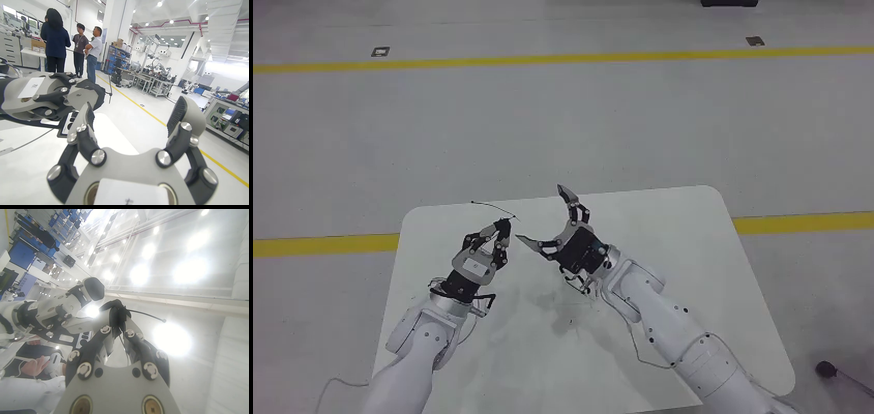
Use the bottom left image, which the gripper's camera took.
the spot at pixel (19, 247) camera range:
13.7 feet
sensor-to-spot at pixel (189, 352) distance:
14.7 feet
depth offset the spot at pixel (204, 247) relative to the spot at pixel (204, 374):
3.8 feet
